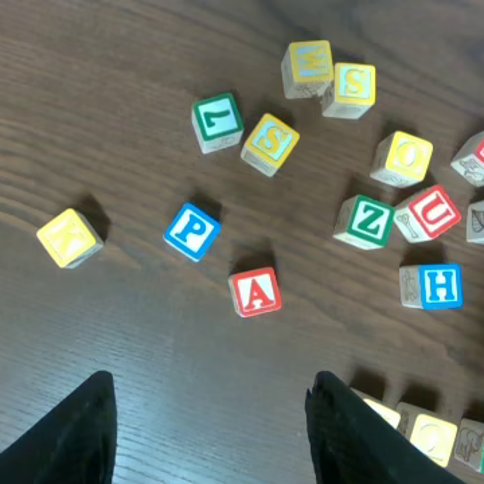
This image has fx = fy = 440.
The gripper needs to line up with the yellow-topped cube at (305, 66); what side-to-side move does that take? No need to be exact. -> 7 centimeters to the right
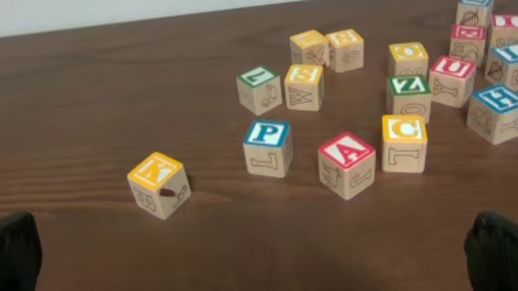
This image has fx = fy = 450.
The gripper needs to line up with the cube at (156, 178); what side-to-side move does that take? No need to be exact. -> 6 centimeters to the left
